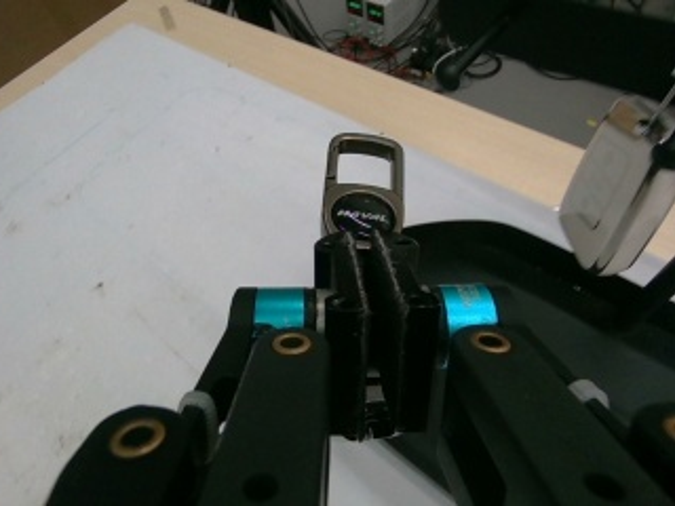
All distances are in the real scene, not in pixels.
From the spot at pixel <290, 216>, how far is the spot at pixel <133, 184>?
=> A straight line from the spot at pixel <290, 216> to the spot at pixel <133, 184> would be 15.5cm long.
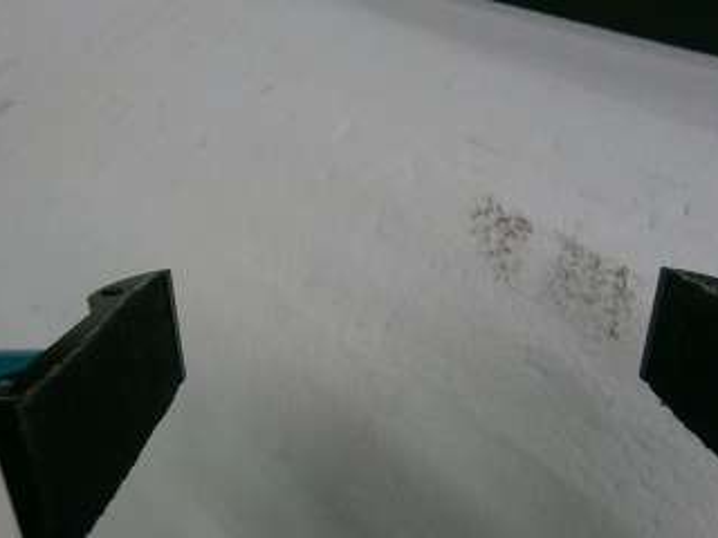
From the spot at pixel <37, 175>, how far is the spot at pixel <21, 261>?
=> A straight line from the spot at pixel <37, 175> to the spot at pixel <21, 261> would be 4.0cm long.
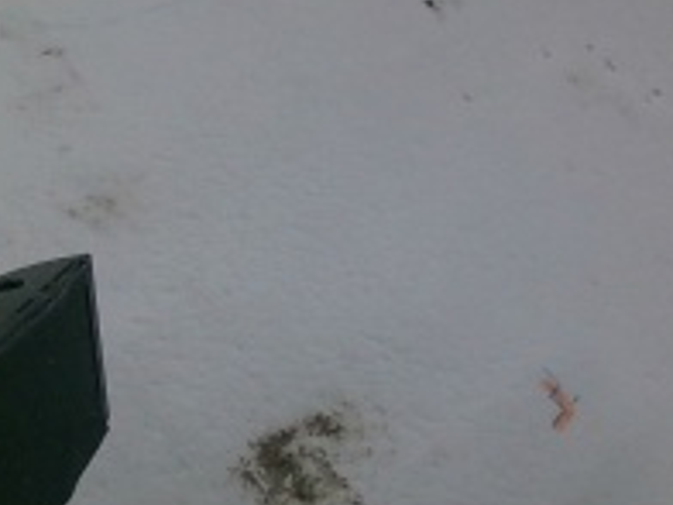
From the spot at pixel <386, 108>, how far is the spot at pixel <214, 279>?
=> A straight line from the spot at pixel <386, 108> to the spot at pixel <214, 279> would be 7.9cm long.
